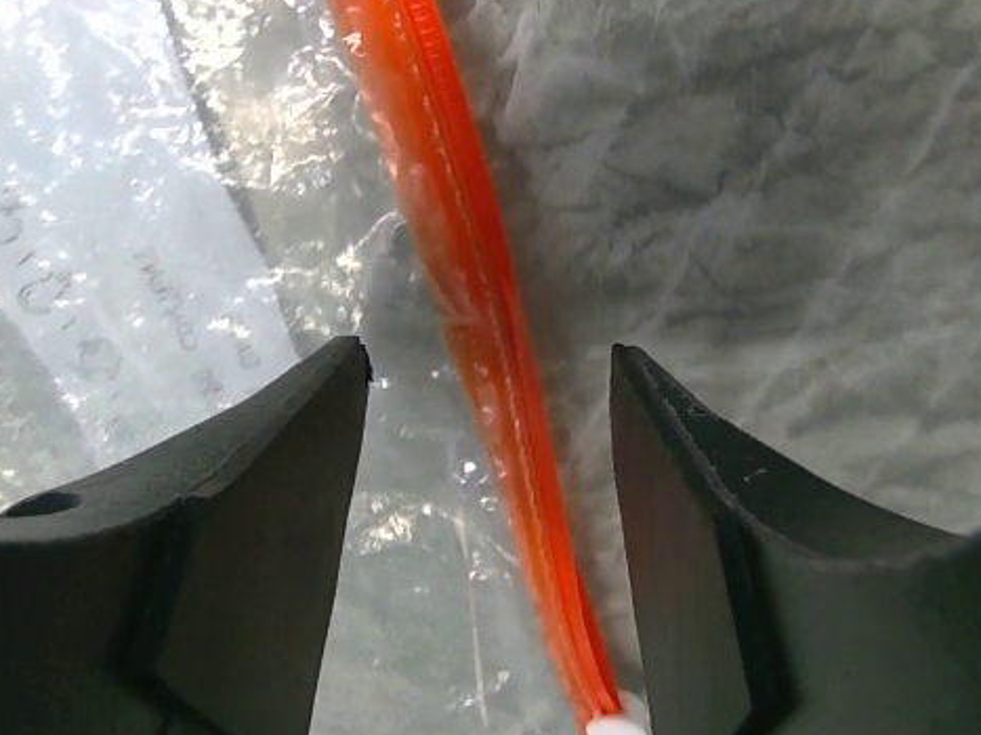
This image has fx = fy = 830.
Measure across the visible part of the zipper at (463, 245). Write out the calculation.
Real size ≈ 1.7 cm
Opposite edges: (422, 260), (506, 231)
Size in the image = √((506 - 422)² + (260 - 231)²) = 89 px
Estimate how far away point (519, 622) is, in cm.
20.5
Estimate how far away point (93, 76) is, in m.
0.14
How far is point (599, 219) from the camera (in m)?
0.15
